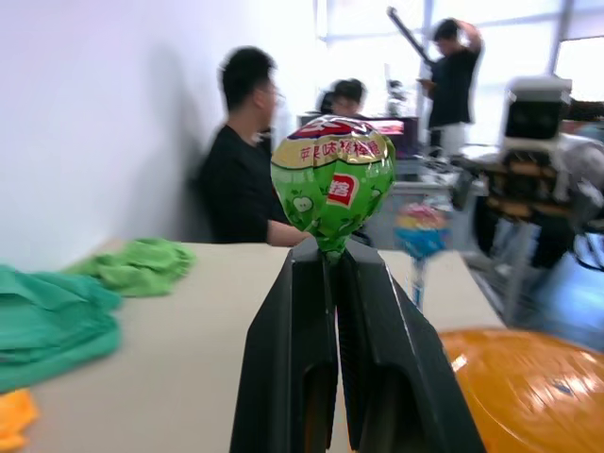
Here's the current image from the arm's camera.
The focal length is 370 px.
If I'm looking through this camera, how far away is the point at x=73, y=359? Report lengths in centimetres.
47.0

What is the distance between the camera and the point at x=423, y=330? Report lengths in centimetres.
6.5

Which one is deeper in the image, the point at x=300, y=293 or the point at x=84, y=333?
point at x=84, y=333

